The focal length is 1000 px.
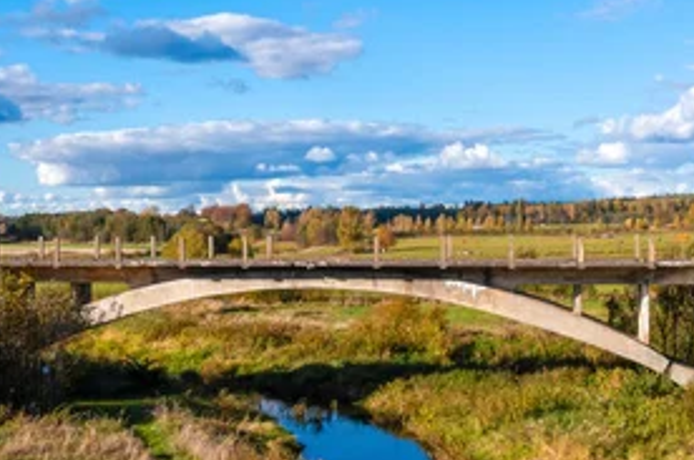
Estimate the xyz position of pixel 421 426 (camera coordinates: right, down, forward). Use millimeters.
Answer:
(2700, 7168, 36232)

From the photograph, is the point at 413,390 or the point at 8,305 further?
the point at 413,390

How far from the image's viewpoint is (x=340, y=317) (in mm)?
57300

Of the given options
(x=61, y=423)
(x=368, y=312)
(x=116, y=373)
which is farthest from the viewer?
(x=368, y=312)

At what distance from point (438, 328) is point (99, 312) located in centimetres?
1743

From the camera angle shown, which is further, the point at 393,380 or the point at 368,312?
the point at 368,312

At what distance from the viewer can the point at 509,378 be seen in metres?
39.3

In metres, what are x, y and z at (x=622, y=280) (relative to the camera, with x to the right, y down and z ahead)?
(9.82, 1.82, 35.77)

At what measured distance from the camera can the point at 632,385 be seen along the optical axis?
35.2 m

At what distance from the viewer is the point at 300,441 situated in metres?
35.0

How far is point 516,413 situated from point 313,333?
1943cm

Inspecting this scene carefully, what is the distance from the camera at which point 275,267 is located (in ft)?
117

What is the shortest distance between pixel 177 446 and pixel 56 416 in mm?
4659

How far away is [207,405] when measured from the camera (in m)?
35.6

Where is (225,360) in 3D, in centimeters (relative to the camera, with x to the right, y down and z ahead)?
(-588, 633, 4792)

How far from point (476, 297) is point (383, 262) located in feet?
11.5

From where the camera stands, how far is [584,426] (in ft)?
102

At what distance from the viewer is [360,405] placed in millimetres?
40483

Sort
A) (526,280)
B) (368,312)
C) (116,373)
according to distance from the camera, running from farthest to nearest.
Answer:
(368,312) > (116,373) > (526,280)

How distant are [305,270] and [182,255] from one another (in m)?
4.51

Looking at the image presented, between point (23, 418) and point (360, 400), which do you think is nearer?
point (23, 418)

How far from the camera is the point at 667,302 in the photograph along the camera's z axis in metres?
44.4

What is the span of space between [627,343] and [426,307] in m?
15.7
